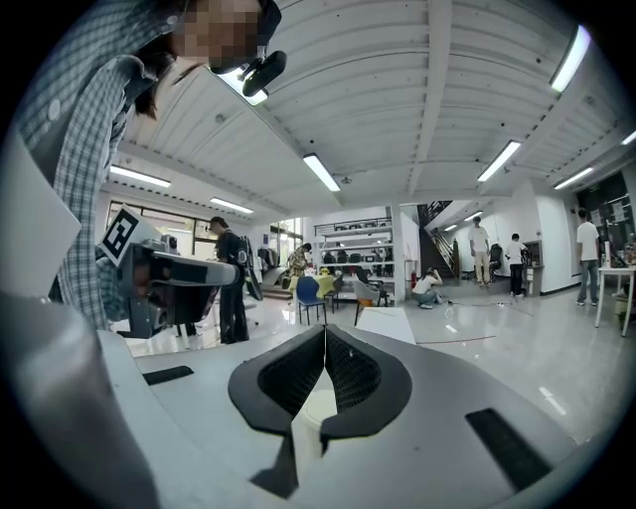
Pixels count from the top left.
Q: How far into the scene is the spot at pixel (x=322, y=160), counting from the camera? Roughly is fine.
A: ~242 cm
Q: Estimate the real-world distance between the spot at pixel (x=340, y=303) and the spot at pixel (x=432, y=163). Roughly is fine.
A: ~359 cm
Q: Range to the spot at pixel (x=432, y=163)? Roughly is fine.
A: ~212 cm
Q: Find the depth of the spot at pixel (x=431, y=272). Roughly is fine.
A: ~276 cm
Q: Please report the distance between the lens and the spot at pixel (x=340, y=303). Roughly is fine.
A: ~363 cm
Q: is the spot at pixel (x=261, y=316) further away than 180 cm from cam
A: Yes
